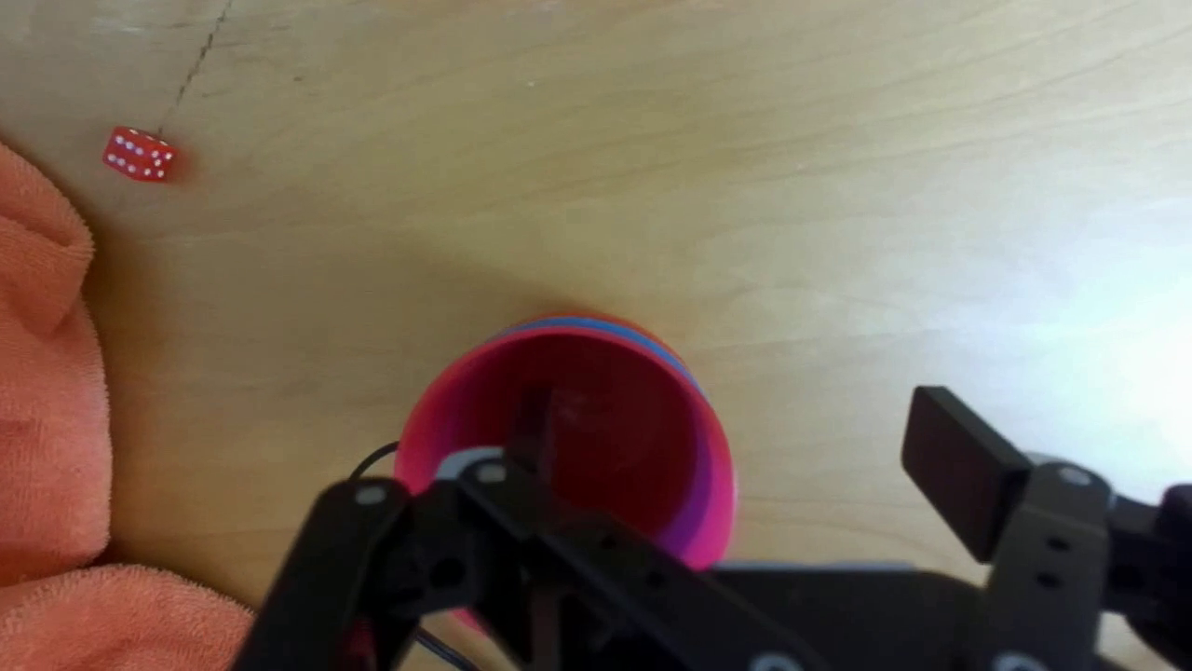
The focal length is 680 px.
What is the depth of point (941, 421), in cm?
14.5
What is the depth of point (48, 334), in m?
0.26
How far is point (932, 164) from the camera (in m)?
0.25
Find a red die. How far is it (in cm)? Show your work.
Pixel: (140, 154)
Opposite edges: (130, 178), (148, 133)
Span in the image = sqrt((148 - 130)^2 + (178 - 133)^2) = 48 px
Real span ≈ 1.8 cm
Distance = focal length * real span / span in the image = 680 * 1.8 / 48 = 25.5 cm
